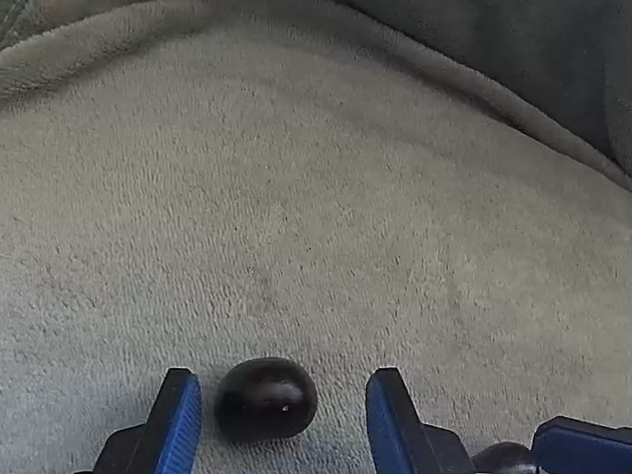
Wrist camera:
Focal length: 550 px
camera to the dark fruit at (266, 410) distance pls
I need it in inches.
~4.3 inches
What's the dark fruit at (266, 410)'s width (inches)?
~0.9 inches
